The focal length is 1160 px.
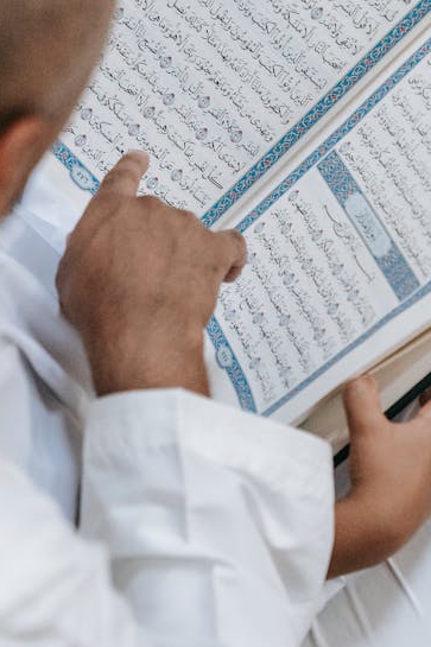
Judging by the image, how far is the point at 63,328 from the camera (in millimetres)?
858

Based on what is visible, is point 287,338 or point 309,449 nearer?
point 309,449

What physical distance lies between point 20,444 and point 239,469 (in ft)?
0.52

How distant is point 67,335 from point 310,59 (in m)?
0.28

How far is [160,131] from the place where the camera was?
3.06 feet

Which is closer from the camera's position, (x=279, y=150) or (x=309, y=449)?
(x=309, y=449)

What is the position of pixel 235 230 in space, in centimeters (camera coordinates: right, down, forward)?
(1, -7, 84)

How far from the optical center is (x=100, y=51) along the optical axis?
22.3 inches

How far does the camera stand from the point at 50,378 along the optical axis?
81 centimetres

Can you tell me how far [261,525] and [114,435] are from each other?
0.34ft

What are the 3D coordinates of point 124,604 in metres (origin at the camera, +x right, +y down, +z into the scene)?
(-0.05, 0.14, 0.58)

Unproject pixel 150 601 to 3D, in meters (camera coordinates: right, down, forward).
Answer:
(-0.04, 0.15, 0.65)

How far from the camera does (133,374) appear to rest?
73cm

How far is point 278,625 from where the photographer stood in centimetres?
67

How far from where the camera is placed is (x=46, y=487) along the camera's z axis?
2.53 ft

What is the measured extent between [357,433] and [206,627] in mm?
219

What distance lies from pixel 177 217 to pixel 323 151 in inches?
5.1

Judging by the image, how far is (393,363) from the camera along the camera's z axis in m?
0.82

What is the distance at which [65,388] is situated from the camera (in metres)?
0.82

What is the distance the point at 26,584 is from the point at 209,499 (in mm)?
175
